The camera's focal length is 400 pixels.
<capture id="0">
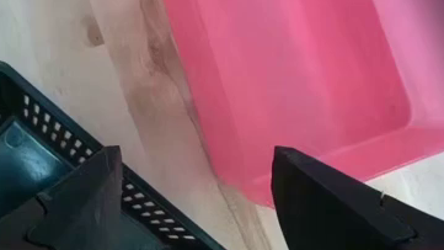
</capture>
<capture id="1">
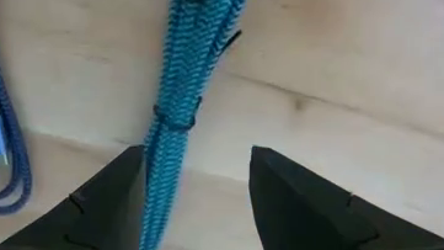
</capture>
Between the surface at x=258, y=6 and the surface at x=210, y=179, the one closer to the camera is the surface at x=258, y=6.
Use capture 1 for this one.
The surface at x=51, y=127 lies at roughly 160 millimetres from the camera.
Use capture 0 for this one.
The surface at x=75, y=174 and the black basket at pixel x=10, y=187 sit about 162 millimetres from each other.
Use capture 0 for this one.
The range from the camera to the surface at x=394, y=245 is 66 millimetres.
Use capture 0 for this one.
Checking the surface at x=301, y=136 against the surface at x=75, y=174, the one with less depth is the surface at x=75, y=174.
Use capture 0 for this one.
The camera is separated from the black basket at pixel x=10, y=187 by 217 millimetres.
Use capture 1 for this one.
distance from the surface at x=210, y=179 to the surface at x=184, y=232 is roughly 33 millimetres
